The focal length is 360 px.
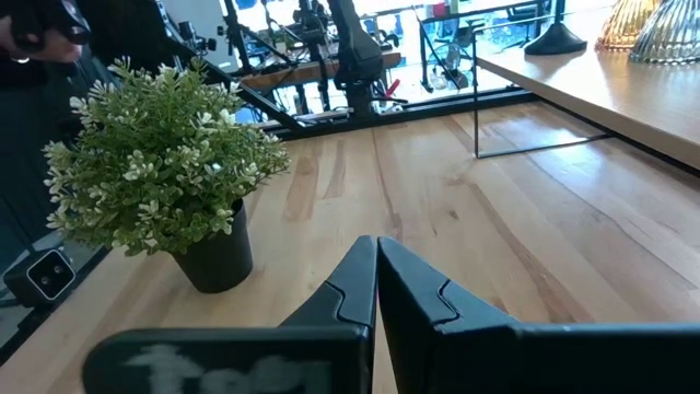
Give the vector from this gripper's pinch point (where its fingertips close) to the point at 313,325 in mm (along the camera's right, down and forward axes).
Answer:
(-16, 2, -52)

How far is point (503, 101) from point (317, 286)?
0.60 meters

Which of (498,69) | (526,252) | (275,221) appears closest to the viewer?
(526,252)

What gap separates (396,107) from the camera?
777 mm

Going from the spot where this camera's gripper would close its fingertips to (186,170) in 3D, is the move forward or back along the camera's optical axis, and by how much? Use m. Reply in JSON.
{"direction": "forward", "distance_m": 0.152}

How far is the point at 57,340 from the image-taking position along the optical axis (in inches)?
13.34

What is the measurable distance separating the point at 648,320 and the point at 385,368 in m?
0.20

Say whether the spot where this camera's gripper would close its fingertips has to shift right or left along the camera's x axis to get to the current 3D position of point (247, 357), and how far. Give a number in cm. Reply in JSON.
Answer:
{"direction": "left", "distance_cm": 2.0}

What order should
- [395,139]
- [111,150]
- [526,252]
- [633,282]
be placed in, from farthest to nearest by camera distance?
1. [395,139]
2. [526,252]
3. [633,282]
4. [111,150]

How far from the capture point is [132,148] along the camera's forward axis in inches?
10.17

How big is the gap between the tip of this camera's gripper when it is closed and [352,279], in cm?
3.5

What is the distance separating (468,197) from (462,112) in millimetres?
359

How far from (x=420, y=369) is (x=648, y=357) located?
0.133 ft

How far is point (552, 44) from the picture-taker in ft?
1.43

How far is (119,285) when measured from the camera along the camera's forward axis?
40.2cm

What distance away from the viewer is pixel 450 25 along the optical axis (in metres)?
3.00

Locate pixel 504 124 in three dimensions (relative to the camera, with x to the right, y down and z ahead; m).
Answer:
(0.285, -0.132, 0.645)

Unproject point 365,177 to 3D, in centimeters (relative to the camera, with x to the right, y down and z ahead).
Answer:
(2.7, -2.9, 54.6)

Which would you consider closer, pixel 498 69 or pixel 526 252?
pixel 526 252

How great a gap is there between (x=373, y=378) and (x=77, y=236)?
0.803ft

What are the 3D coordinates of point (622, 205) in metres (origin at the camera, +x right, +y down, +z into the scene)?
(0.297, 0.009, 0.381)

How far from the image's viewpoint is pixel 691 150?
0.18m

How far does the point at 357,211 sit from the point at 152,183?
10.25 inches

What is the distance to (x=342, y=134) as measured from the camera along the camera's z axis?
75.0cm

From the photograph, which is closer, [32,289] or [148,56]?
[32,289]

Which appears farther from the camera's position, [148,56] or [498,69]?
[148,56]

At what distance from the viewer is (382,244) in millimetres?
99
